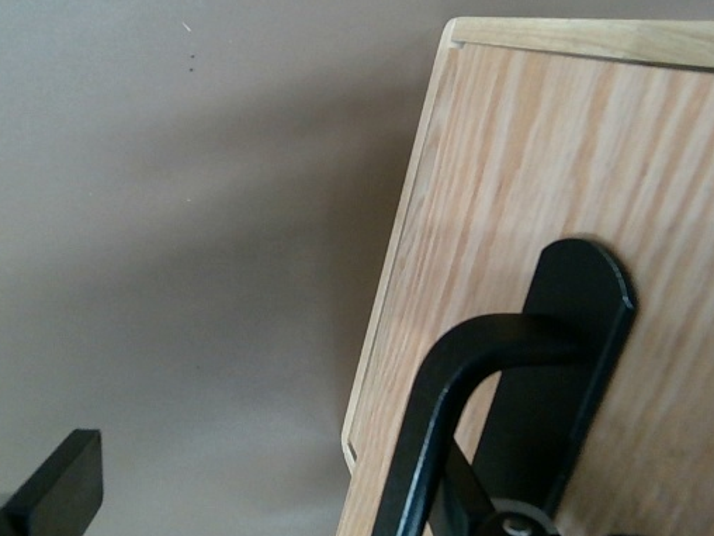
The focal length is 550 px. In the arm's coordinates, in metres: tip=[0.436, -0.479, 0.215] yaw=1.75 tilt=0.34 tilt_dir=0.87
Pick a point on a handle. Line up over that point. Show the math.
Handle: at (450, 414)
Where the gripper would land: (203, 189)
Offset right in the picture ≈ 0.042 m
Offset up in the picture ≈ 0.022 m (measured parallel to the ground, though from here the point appears below the landing spot)
Picture right, in the arm's axes = (cos(yaw), sin(yaw)) = (cos(1.75), sin(1.75)) = (-0.178, 0.984)
Picture up, in the arm's axes = (-sin(yaw), cos(yaw)) = (-0.984, -0.178)
Move = offset right · picture right + offset up · picture up = 0.042 · (-0.178, 0.984) + 0.022 · (-0.984, -0.178) = (-0.029, 0.037) m
New position = tip + move = (0.436, -0.479) + (-0.029, 0.037) = (0.407, -0.442) m
Length of the move = √((-0.029)² + 0.037²) = 0.047 m
Lined up already (within 0.02 m)? 0.047 ≥ 0.02, so no
